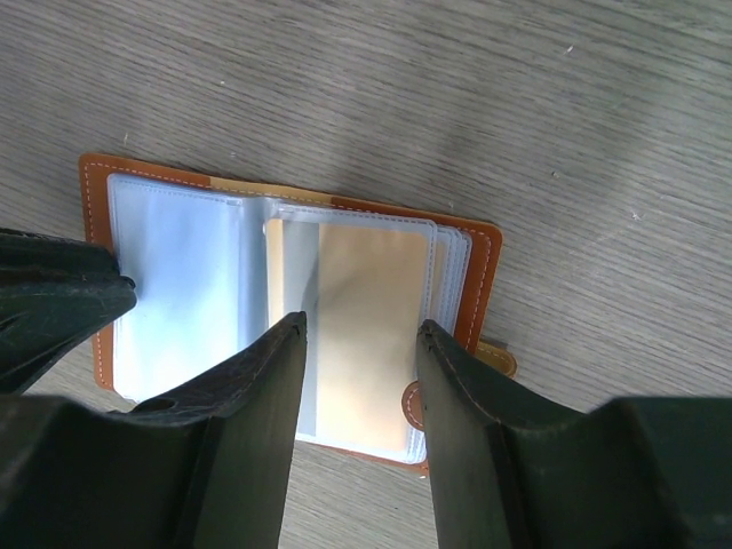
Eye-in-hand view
nearer the camera? pixel x=138, y=216 or pixel x=265, y=60 -> pixel x=265, y=60
Work out whether pixel x=30, y=62 or pixel x=212, y=452 is the more distant one. -> pixel x=30, y=62
Which sits further from the lens, pixel x=653, y=65 or pixel x=80, y=232? -> pixel x=80, y=232
Please verify whether the lens is less than 300 millimetres from pixel x=263, y=270. -> yep
What's the distance between pixel x=80, y=232 and pixel x=263, y=270? Answer in millimetres. No need to be exact. Just the number. -> 82
What distance separates pixel x=138, y=216 from pixel x=212, y=452? Answer in millimetres. No need to be exact. Just the number. -> 131
